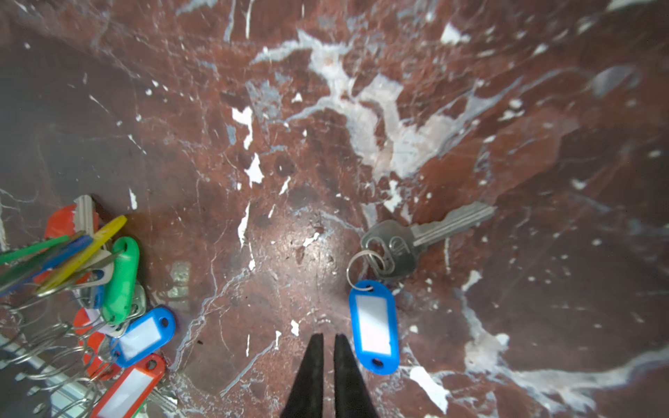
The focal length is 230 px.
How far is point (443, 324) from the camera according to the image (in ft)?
0.358

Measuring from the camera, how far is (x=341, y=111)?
9.9cm

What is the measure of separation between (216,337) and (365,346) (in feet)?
0.310

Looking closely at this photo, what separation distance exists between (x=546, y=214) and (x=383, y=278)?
0.220 feet

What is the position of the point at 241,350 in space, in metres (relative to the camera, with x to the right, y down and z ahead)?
(-0.052, 0.080, 0.145)

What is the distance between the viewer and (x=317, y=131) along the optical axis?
0.339 ft

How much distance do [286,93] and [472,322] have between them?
0.414ft

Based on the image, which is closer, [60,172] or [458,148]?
[458,148]

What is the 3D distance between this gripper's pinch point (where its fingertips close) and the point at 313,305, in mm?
31

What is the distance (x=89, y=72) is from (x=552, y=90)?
0.212 m

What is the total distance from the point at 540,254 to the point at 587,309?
1.08 inches

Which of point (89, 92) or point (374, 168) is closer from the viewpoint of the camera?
point (374, 168)

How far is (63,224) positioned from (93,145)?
0.050 metres

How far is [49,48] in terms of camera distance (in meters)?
0.129

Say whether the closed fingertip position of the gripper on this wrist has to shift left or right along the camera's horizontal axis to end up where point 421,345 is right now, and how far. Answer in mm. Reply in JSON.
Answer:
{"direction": "right", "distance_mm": 47}

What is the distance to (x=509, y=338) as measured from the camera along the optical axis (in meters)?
0.103

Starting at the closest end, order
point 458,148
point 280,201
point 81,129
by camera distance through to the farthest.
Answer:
1. point 458,148
2. point 280,201
3. point 81,129

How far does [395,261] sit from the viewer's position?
0.351 feet

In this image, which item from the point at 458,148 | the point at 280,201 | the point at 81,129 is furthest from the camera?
the point at 81,129

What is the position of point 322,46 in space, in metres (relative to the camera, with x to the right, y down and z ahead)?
(-0.001, -0.062, 0.095)

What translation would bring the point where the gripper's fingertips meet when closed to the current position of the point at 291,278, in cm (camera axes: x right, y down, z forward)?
(-1.7, -1.7, 3.0)

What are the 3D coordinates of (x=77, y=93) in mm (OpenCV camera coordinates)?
(-138, -62, 132)

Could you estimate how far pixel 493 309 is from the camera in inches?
4.01

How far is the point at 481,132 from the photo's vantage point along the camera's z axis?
0.290ft

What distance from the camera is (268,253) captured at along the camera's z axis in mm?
124

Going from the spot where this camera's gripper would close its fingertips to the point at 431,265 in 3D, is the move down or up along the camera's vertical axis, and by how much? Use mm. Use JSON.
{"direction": "up", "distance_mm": 28}

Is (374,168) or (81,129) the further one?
(81,129)
